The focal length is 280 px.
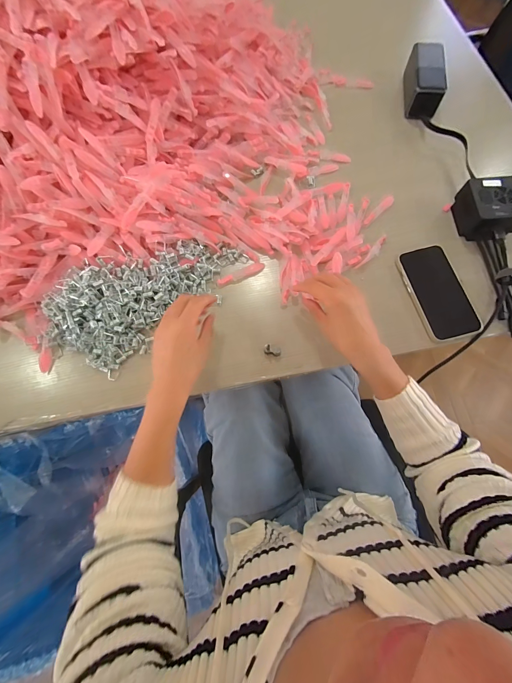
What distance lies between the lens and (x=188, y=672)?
189mm

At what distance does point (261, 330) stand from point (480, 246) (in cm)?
35.8

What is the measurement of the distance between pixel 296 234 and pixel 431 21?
2.069 ft

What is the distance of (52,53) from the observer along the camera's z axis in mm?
350

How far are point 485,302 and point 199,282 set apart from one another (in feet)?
1.40

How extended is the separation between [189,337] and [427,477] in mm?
327

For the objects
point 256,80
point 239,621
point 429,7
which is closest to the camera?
point 239,621

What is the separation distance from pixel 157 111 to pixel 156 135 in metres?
0.03

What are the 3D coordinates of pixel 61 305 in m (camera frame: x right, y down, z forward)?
(-0.271, -0.052, 0.400)

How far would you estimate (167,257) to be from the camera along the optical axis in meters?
0.42

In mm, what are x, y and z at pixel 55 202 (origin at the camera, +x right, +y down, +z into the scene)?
(-284, -199, 406)

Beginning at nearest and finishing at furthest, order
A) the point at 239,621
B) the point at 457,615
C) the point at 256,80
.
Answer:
the point at 457,615 < the point at 239,621 < the point at 256,80

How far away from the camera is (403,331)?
40.0 cm

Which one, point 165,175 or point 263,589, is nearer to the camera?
point 263,589

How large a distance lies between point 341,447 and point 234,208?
0.43 meters

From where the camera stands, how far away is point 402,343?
398 millimetres

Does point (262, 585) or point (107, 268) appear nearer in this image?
point (262, 585)

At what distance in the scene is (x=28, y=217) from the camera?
0.40 metres

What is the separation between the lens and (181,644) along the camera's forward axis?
8.91 inches

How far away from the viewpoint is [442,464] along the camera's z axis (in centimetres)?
31.5

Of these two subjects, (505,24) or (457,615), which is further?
(505,24)

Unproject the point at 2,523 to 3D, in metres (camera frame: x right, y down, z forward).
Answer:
(-0.761, 0.545, 0.877)

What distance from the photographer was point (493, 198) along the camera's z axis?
1.279 feet
